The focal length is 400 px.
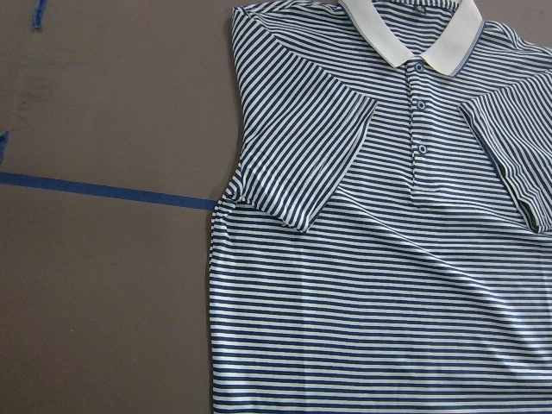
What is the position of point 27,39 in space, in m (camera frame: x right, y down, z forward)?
(-0.233, -0.159, 0.372)

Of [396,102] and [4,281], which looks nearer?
[4,281]

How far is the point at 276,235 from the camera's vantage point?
0.375 m

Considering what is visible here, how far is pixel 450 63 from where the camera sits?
0.465 metres

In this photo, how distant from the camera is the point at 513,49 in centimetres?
50.2

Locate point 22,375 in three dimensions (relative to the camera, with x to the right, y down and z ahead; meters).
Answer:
(-0.195, 0.128, 0.307)

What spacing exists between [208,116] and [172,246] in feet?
0.434

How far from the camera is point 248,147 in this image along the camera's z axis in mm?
384

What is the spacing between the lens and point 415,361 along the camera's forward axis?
0.373 metres

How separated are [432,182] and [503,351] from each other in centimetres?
18.0

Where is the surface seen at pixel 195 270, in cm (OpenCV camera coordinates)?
(-7.1, 5.4, 35.4)

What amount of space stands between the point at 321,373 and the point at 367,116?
0.257 meters

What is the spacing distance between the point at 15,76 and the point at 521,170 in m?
0.525

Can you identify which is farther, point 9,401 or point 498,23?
point 498,23

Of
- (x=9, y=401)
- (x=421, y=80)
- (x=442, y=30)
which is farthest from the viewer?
(x=442, y=30)

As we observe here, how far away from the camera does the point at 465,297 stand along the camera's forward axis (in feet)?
1.301

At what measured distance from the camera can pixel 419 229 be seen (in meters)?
0.406

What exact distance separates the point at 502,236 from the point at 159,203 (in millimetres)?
349

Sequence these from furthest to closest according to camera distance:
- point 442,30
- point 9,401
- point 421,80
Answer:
point 442,30, point 421,80, point 9,401

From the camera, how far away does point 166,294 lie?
1.129 ft

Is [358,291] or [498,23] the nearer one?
[358,291]

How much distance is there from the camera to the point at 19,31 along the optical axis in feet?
1.223

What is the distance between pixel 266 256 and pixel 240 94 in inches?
6.57
